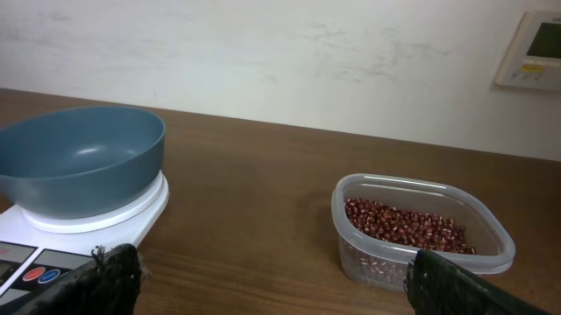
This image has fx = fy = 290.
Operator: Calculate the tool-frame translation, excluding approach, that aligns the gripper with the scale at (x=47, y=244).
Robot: 8.8 inches to the left and 4.7 inches down
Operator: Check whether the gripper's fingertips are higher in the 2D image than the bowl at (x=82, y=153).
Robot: No
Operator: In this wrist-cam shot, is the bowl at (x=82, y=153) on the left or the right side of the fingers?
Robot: Left
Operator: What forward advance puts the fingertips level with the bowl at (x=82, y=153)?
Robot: 10.3 inches
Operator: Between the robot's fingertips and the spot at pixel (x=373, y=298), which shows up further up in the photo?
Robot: The robot's fingertips
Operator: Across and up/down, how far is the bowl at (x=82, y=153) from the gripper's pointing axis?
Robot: 10.0 inches to the left and 3.0 inches down
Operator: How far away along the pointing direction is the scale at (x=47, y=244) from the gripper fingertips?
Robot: 5.4 inches
